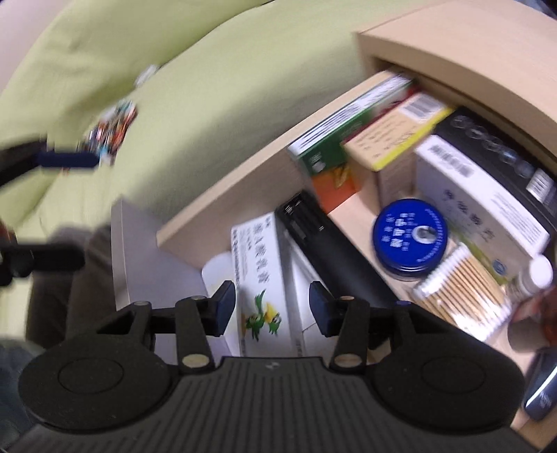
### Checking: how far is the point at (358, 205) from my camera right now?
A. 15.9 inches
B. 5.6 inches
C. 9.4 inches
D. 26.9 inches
C

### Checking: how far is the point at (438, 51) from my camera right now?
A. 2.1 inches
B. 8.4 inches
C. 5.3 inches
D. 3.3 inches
C

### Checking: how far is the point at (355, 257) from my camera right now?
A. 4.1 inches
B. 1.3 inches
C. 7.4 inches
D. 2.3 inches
C

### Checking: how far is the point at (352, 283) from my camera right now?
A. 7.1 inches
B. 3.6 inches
A

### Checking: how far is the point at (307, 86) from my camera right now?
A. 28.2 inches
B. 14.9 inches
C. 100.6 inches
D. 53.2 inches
B

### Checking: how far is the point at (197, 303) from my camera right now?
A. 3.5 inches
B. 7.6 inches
A

